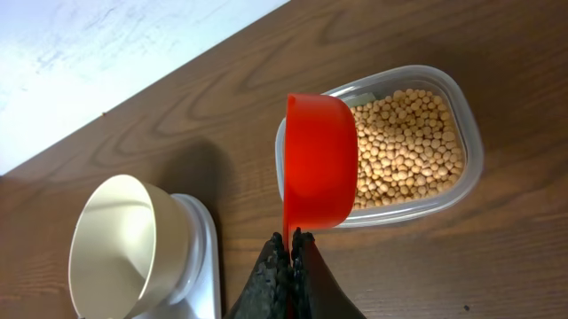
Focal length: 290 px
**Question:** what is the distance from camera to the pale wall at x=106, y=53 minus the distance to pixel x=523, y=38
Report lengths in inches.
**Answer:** 8.1

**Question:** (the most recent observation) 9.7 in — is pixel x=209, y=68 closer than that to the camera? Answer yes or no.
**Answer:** No

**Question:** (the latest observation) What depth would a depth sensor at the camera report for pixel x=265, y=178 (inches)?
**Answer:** 14.2

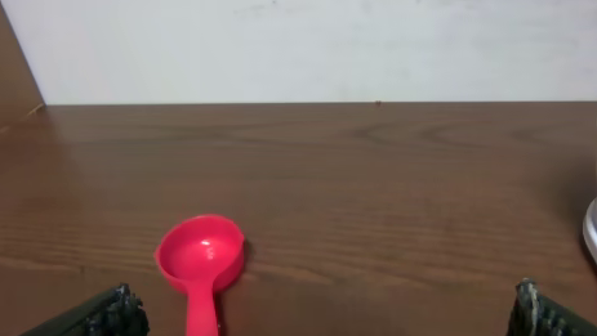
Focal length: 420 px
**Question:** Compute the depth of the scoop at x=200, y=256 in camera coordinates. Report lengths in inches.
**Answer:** 13.7

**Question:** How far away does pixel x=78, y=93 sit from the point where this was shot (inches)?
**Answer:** 26.9

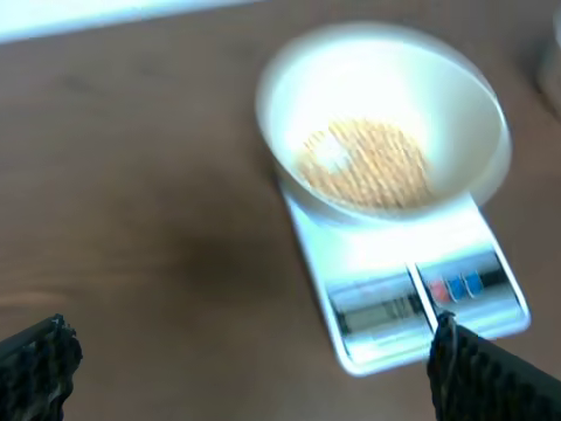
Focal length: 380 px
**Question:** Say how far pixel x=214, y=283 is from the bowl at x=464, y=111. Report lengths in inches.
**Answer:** 9.5

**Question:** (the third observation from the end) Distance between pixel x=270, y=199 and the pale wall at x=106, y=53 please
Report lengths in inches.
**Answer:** 14.4

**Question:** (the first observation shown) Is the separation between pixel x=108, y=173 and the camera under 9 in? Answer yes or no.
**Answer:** No

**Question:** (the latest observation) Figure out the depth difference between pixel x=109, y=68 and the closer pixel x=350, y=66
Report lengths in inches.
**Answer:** 4.0

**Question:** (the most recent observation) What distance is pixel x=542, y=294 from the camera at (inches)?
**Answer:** 12.7

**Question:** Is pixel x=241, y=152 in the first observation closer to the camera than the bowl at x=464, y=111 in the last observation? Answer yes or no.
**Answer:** No

